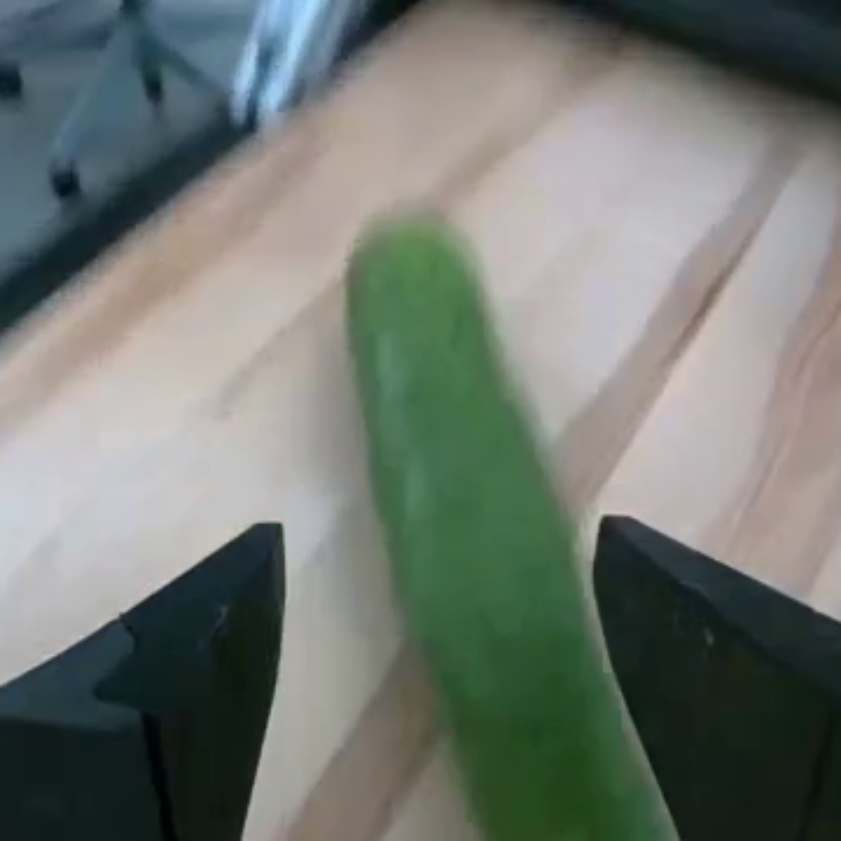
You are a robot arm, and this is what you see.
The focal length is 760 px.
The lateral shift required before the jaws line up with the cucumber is 0.6 centimeters to the right.
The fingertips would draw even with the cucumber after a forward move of 2.3 centimeters.
